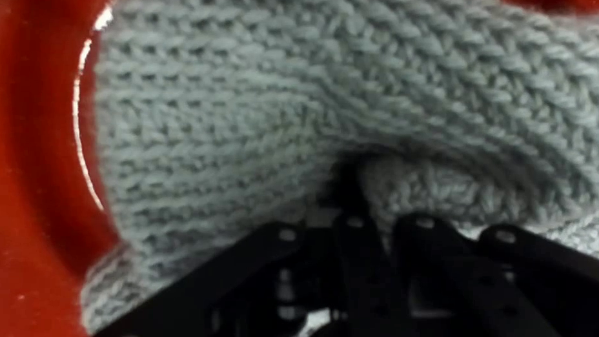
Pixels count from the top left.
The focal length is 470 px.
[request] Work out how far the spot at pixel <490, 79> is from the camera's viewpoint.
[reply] about 12.4cm
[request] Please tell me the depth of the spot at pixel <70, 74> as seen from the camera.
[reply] about 15.2cm
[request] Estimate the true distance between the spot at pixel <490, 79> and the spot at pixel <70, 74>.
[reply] about 12.9cm
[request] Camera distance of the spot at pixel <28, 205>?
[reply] about 15.5cm
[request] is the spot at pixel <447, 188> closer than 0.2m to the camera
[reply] yes
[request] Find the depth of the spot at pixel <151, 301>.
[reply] about 9.5cm
